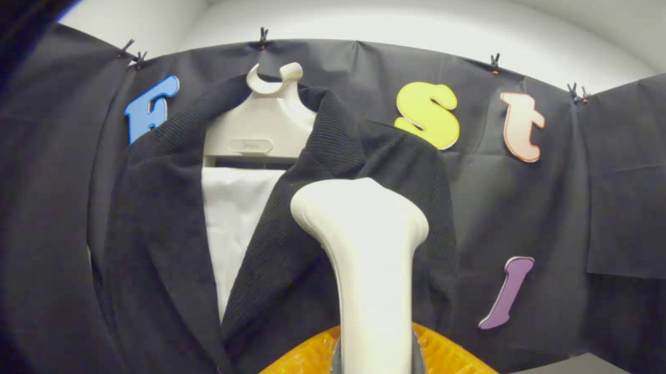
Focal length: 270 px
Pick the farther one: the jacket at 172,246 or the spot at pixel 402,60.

The spot at pixel 402,60, it's more distant.

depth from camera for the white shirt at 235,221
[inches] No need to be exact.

Maybe 9 in.

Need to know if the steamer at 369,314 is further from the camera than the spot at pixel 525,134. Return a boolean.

False

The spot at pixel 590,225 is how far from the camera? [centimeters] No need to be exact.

I'd say 59 cm.

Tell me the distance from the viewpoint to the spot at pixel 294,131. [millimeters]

Estimated at 277 mm.

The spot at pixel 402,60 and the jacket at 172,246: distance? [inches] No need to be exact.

Best guess: 35 in.

